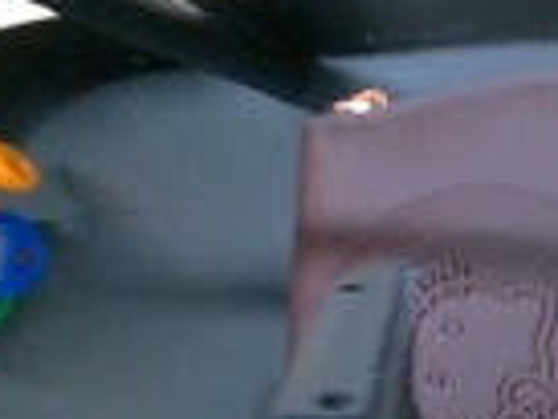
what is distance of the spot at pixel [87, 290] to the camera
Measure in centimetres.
It's about 25.8 centimetres away.

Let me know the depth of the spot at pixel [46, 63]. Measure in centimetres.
Approximately 27.4 centimetres.

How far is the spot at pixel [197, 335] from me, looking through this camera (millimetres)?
It's about 227 millimetres away.

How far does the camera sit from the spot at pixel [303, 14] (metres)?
0.202 metres or so.

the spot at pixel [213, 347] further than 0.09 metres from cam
yes

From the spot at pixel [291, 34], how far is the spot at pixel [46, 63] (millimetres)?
The distance is about 92 millimetres.

